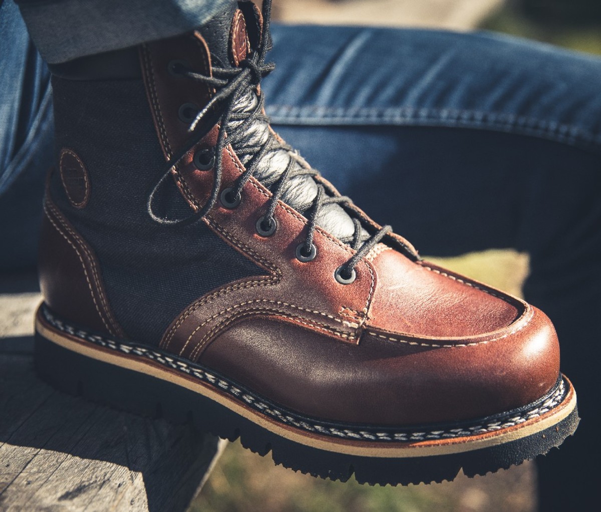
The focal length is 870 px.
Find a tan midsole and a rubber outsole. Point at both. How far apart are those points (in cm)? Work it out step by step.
Tan midsole: at (309, 437), depth ≈ 46.2 cm
Rubber outsole: at (286, 440), depth ≈ 46.8 cm
Difference across the image ≈ 1.3 cm
Depth difference = 46.8 - 46.2 = 0.6 cm
Distance = √(difference across the image² + depth difference²) = √(1.3² + 0.6²) = 1.4 cm
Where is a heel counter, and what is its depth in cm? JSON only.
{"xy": [72, 275], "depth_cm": 50.0}
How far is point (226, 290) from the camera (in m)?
0.474
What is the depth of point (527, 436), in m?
0.443
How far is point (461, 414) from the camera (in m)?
0.445
